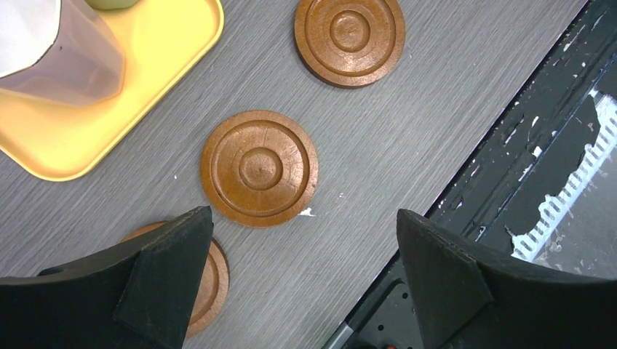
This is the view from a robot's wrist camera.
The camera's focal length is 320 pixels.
How far away from the fingertips is the orange-yellow tray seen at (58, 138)? No need to be exact. 0.26 m
How far does the hand have to reach forward to get level with the wooden coaster seen at (260, 169)? No need to be exact. 0.11 m
